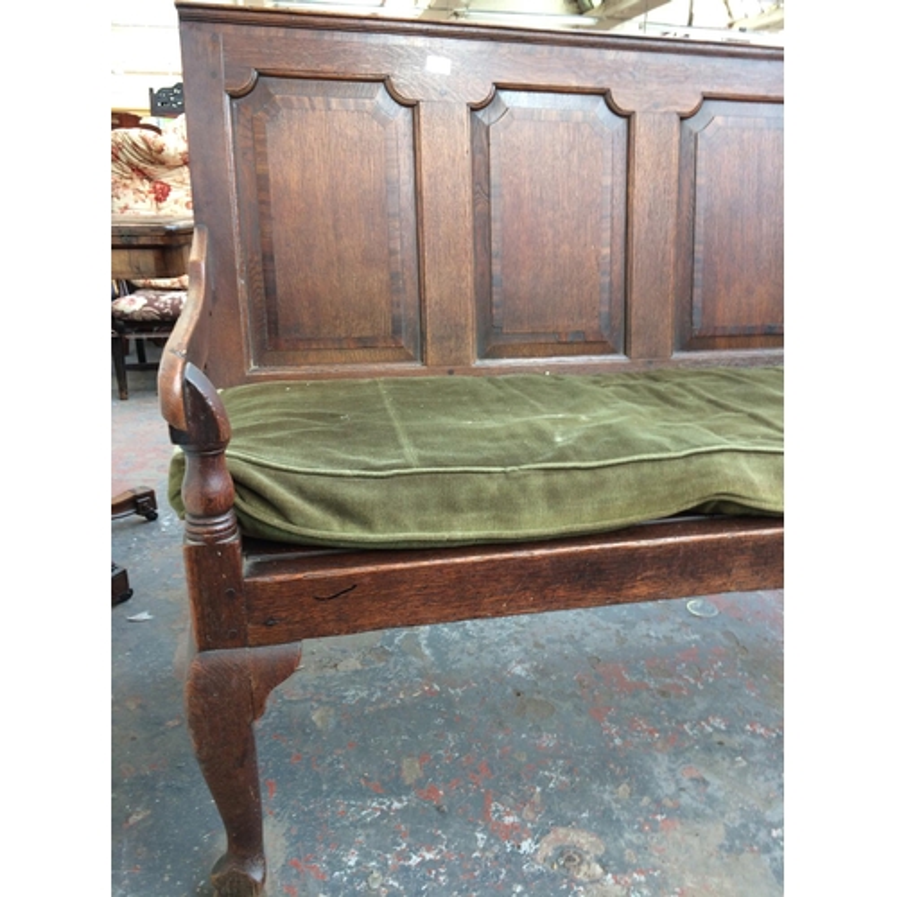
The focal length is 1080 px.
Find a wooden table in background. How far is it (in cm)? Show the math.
Location: (144, 262)
Edges: (119, 603), (151, 216)
Size in pixels = sqrt((151 - 119)^2 + (603 - 216)^2) = 388 px
Actual size ≈ 74.4 cm
Distance = focal length * actual size / size in pixels = 1080 * 74.4 / 388 = 207.1 cm
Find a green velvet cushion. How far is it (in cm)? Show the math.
Location: (499, 454)
Edges: (171, 470), (779, 438)
Size in pixels = sqrt((779 - 171)^2 + (470 - 438)^2) = 609 px
Actual size ≈ 82.8 cm
Distance = focal length * actual size / size in pixels = 1080 * 82.8 / 609 = 146.8 cm
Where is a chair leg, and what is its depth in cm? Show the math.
Location: (121, 365)
Edges: (115, 334), (122, 399)
Size in pixels = sqrt((122 - 115)^2 + (399 - 334)^2) = 65 px
Actual size ≈ 23.8 cm
Distance = focal length * actual size / size in pixels = 1080 * 23.8 / 65 = 395.4 cm
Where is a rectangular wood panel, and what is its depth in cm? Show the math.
Location: (329, 221)
Edges: (314, 81), (343, 361)
Size in pixels = sqrt((343 - 314)^2 + (361 - 81)^2) = 281 px
Actual size ≈ 50.3 cm
Distance = focal length * actual size / size in pixels = 1080 * 50.3 / 281 = 193.3 cm
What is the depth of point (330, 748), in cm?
169.4
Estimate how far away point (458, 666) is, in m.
1.90
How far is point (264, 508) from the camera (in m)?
1.37
